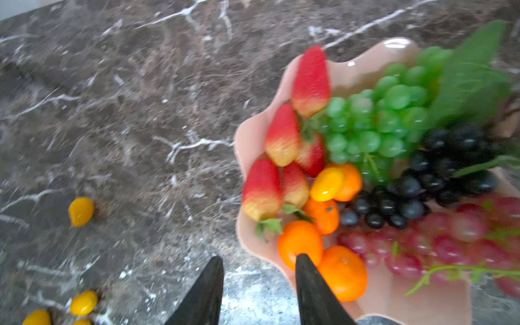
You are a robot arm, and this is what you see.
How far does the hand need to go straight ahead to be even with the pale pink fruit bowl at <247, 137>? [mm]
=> Along the tool axis, the pale pink fruit bowl at <247, 137> sits beyond the tool tip by 123 millimeters.
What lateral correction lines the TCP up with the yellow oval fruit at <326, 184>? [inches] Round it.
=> The lateral shift required before the jaws line up with the yellow oval fruit at <326, 184> is 3 inches right.
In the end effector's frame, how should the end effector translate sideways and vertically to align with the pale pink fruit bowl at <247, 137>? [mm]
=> To center the pale pink fruit bowl at <247, 137> on the tool axis, the gripper moves 11 millimeters left and 21 millimeters up.
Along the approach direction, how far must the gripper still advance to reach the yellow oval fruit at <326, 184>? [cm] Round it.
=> Depth-wise, along the approach, the yellow oval fruit at <326, 184> lies in front of the fingers by 9 centimeters.
